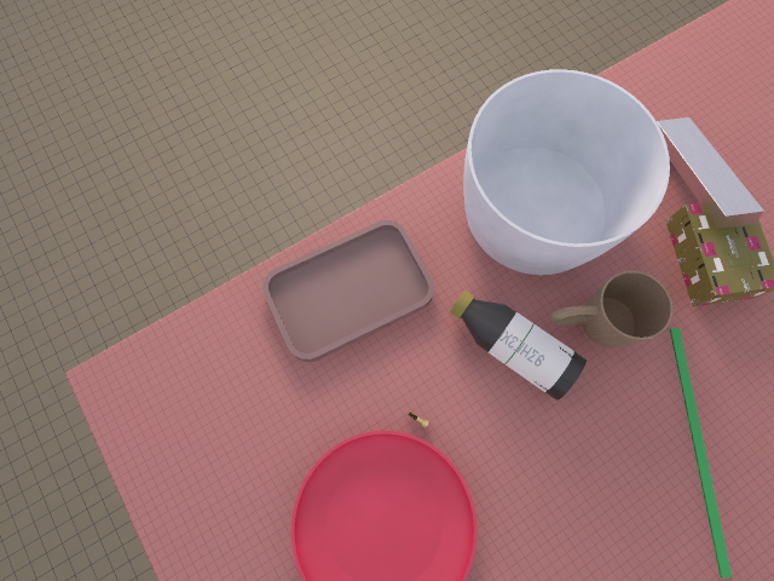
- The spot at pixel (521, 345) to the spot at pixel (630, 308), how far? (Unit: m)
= 0.155
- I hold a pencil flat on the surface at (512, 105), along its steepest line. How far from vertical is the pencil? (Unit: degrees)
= 5
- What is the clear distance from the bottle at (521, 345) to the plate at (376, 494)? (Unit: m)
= 0.115
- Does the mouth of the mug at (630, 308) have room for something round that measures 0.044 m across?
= yes
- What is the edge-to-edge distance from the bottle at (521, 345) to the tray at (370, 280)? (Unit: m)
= 0.026
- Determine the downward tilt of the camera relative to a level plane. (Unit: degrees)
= 73
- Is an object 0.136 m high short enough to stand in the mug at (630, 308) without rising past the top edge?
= no
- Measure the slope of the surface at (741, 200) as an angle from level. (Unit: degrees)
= 21
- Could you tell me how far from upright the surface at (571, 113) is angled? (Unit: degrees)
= 6
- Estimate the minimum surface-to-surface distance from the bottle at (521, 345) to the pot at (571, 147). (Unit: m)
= 0.048
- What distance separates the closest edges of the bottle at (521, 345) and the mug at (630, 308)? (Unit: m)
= 0.014
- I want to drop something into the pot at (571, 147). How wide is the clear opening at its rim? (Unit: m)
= 0.195
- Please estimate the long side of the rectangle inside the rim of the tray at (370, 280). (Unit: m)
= 0.166
